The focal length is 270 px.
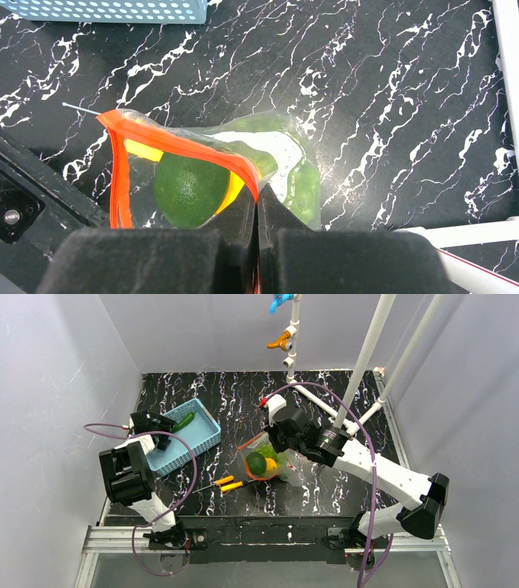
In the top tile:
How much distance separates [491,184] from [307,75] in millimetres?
311

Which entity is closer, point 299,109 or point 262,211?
point 262,211

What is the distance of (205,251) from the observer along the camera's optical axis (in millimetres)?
34

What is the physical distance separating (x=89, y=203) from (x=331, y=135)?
1.189 ft

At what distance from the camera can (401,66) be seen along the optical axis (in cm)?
39.2

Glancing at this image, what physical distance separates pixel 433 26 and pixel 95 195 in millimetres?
558

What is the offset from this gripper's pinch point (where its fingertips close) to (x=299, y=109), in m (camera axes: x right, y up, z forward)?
(0.060, 0.079, 0.237)

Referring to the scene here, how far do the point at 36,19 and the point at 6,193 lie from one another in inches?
10.02

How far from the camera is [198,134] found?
1.192 ft

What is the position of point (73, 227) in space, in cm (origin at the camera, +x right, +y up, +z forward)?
(-26.8, -11.1, 37.7)

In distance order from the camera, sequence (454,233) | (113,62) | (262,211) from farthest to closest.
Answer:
1. (113,62)
2. (454,233)
3. (262,211)

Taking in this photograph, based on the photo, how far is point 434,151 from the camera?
0.385 m

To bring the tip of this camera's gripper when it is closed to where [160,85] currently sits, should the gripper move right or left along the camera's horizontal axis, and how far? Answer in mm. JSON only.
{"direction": "left", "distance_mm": 143}

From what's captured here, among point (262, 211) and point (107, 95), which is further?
point (107, 95)

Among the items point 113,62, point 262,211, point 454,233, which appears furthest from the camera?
point 113,62

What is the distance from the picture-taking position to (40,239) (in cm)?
37.3

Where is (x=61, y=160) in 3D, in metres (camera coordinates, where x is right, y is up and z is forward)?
(-0.286, -0.017, 0.379)

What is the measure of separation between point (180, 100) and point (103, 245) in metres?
0.375

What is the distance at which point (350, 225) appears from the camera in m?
0.378

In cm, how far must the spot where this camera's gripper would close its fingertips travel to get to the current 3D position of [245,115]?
24.6

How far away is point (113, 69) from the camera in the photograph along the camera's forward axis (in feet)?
1.271

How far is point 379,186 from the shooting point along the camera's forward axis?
0.381 m

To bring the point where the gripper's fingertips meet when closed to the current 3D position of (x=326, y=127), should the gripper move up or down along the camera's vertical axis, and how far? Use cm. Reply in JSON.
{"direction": "up", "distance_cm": 5.2}

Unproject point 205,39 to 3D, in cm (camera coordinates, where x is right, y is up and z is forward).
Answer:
(-8.2, 16.2, 39.1)

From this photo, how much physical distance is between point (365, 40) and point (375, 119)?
0.119m

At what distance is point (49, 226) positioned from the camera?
14.80 inches
